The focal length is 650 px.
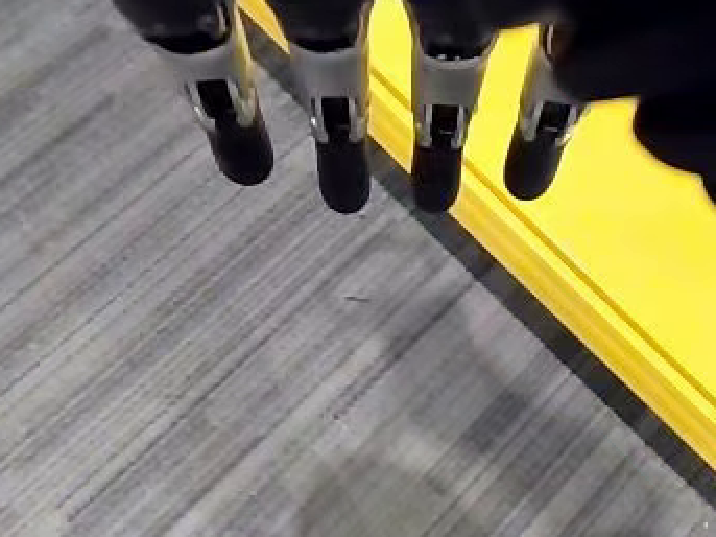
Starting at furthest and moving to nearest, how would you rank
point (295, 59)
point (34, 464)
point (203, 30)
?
point (34, 464) > point (295, 59) > point (203, 30)

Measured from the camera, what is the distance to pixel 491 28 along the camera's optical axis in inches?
3.21

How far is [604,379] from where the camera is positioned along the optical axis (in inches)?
24.13

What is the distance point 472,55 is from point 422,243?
52.8 cm

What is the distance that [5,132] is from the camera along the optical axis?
2.250 feet

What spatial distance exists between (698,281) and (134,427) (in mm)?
487

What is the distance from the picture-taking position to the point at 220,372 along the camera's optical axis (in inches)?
24.11

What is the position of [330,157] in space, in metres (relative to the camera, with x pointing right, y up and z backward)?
(-0.007, 0.030, -0.187)

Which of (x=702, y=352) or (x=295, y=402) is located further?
(x=295, y=402)

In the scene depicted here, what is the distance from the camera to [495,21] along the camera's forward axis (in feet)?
0.256

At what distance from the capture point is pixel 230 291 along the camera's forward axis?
0.636m

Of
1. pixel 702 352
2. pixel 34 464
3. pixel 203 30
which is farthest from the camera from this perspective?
pixel 34 464

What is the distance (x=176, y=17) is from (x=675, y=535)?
641mm

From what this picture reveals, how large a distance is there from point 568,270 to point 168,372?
1.222 feet

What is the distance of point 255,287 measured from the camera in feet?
2.093

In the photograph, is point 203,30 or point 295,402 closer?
point 203,30

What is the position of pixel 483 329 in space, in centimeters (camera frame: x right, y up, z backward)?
(12.3, -5.9, -62.9)

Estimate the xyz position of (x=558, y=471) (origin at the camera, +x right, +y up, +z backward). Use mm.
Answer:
(190, -192, -589)

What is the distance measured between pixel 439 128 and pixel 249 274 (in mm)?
504

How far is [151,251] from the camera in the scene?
648 mm

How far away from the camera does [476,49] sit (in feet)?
0.408

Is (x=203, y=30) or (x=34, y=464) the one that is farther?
(x=34, y=464)

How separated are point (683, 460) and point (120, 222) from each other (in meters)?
0.589
